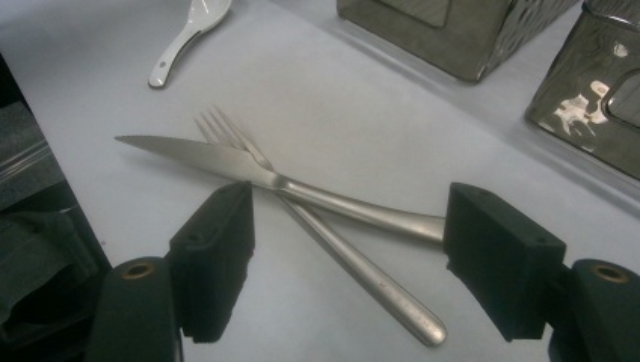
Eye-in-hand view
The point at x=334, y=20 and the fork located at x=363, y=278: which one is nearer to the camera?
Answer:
the fork located at x=363, y=278
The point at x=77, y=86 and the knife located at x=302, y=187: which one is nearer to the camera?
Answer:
the knife located at x=302, y=187
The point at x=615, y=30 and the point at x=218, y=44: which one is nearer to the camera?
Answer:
the point at x=615, y=30
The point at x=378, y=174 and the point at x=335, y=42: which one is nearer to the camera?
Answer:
the point at x=378, y=174
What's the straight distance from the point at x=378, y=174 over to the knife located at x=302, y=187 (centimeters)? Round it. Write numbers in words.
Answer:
five centimetres
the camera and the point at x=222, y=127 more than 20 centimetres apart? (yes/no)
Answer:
yes
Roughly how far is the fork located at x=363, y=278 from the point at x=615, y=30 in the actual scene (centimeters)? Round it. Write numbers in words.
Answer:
seventeen centimetres
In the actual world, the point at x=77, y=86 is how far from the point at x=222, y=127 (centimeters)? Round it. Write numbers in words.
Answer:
fifteen centimetres
